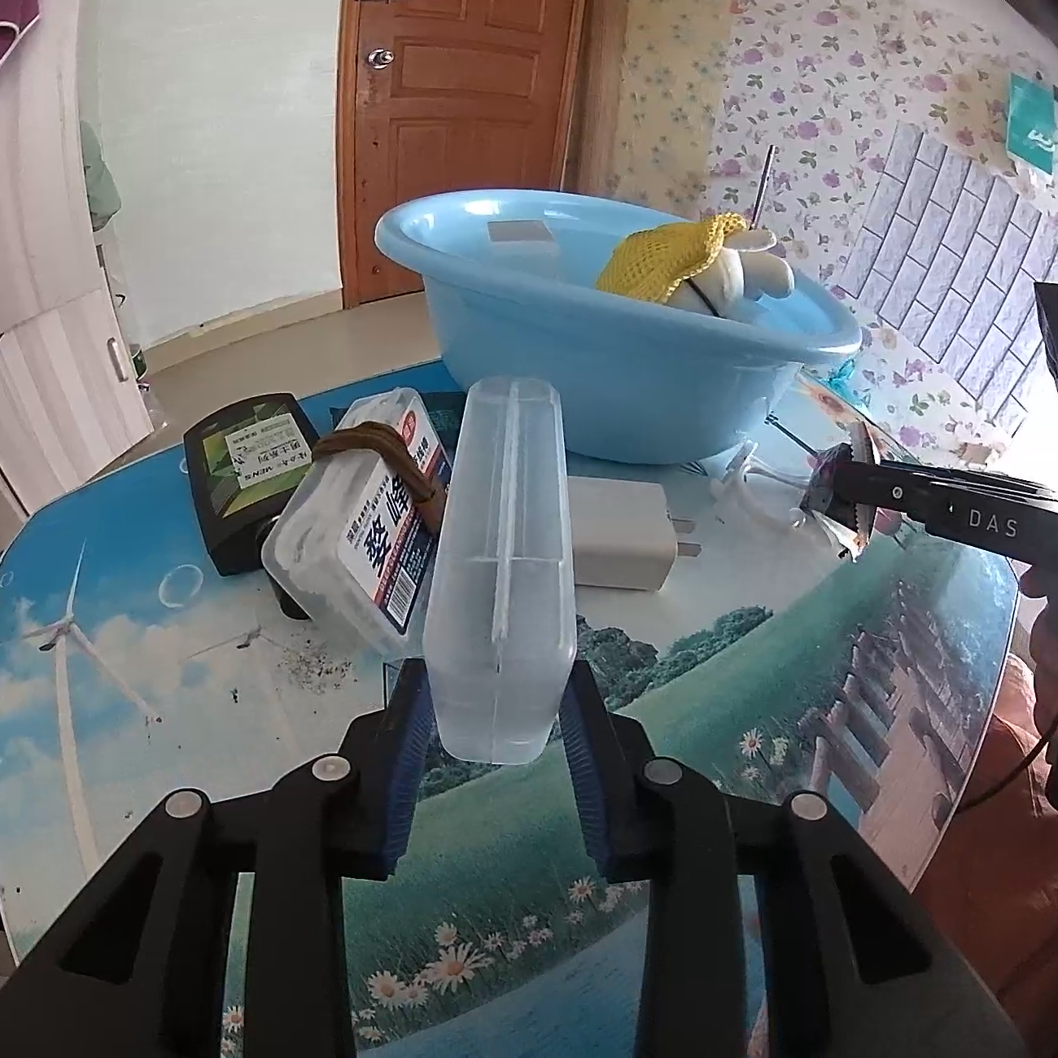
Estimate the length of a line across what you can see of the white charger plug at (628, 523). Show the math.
Actual size ≈ 4.0 cm
Edges: (624, 589), (631, 481)
Apparent size = √((631 − 624)² + (589 − 481)²) = 108 px
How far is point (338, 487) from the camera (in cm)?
13.4
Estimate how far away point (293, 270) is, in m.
1.300
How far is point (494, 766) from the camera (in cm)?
13.5
